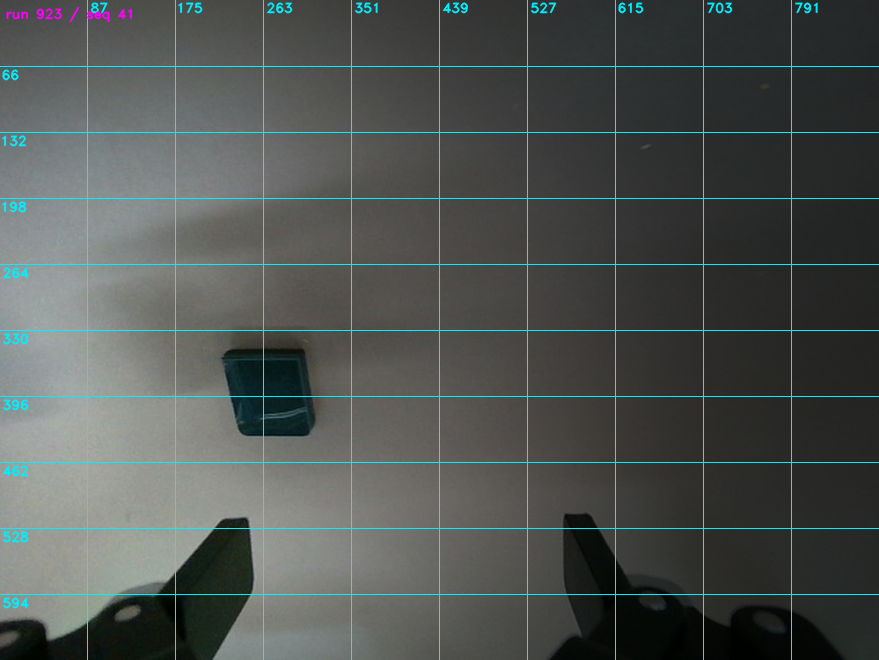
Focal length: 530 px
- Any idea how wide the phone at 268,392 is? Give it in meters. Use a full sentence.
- The real width of the phone at 268,392 is roughly 0.075 m.
